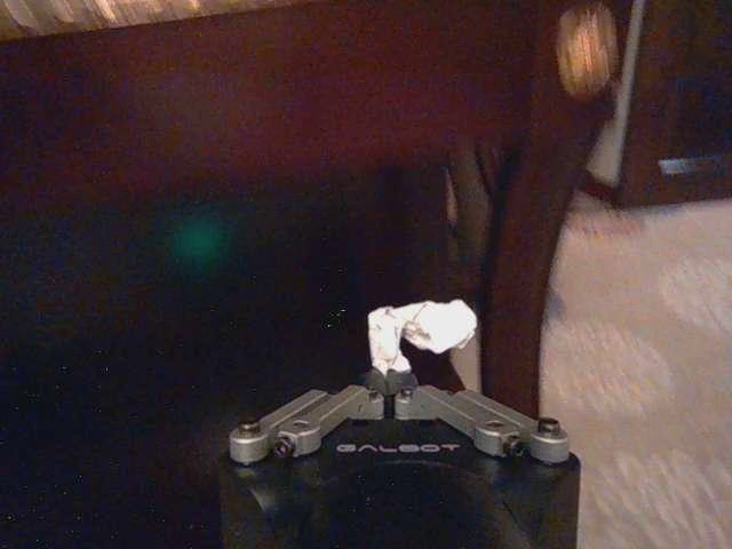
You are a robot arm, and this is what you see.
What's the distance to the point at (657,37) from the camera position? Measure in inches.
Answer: 57
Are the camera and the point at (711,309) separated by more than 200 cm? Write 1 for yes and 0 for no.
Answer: 0
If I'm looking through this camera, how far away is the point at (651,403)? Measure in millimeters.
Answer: 897
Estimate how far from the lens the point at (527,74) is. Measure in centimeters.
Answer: 31
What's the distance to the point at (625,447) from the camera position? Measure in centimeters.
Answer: 81
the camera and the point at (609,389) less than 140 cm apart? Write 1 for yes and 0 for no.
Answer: 1
